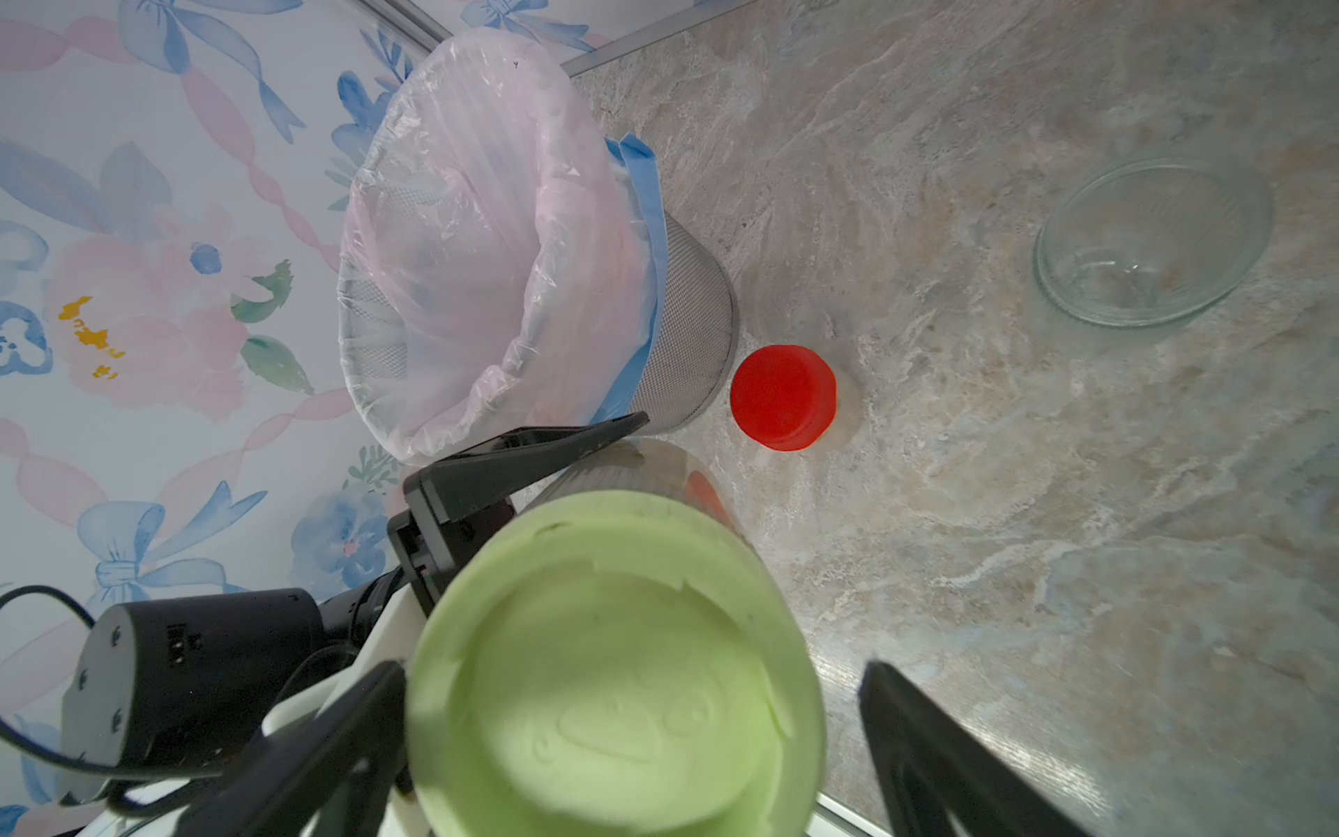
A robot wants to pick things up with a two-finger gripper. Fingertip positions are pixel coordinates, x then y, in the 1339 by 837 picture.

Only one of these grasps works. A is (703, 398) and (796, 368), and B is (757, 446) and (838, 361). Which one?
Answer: B

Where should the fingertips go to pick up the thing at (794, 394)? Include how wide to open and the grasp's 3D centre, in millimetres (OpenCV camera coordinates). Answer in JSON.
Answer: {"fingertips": [[770, 461], [810, 338]], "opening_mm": 90, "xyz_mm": [112, -13, 350]}

